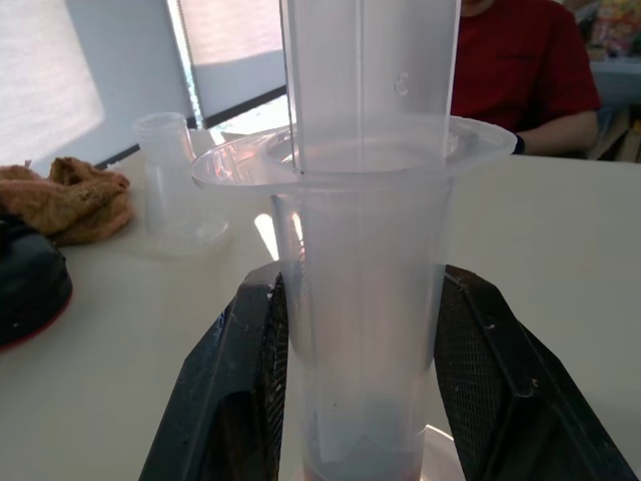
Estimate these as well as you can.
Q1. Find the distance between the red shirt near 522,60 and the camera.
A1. 84.6 cm.

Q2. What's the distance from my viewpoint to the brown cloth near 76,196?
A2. 43.3 cm.

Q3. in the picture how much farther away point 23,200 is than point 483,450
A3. 33.4 cm.

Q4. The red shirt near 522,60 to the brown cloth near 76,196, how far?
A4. 88.4 cm.

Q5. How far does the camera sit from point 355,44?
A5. 6.4 cm.

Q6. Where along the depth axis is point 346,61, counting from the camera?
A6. 6.5 cm.

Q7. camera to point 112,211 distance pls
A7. 45.7 cm.

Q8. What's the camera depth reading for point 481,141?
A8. 7.8 cm.

